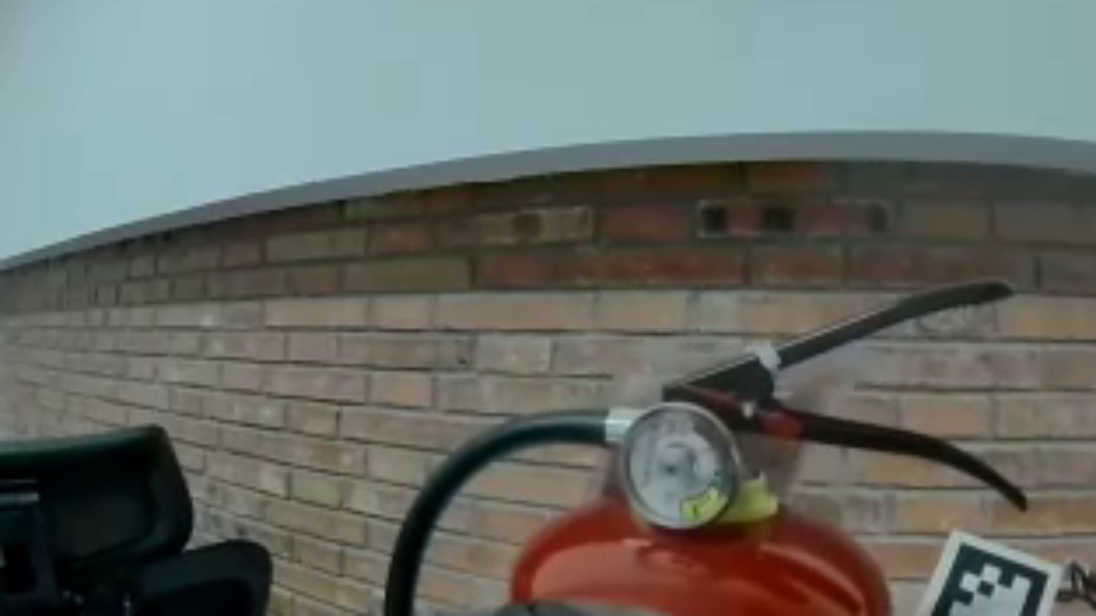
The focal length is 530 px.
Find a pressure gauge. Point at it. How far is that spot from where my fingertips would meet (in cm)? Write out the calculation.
Where the fingertips would meet: pixel (562, 586), depth ≈ 11.0 cm
Pressure gauge: pixel (677, 453), depth ≈ 14.7 cm
Forward = object depth - fingertip depth = 14.7 - 11.0 = 3.7 cm
Right of the fingertips ≈ 3.6 cm
Down from the fingertips ≈ -2.2 cm
Straight-line distance = √(forward² + right² + down²) = √(3.7² + 3.6² + (-2.2)²) = 5.6 cm
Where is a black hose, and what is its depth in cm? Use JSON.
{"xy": [537, 428], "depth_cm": 19.9}
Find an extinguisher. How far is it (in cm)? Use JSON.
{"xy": [691, 537], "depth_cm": 14.8}
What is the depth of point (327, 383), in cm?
83.5
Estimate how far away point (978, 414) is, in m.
0.507
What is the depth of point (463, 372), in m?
0.744
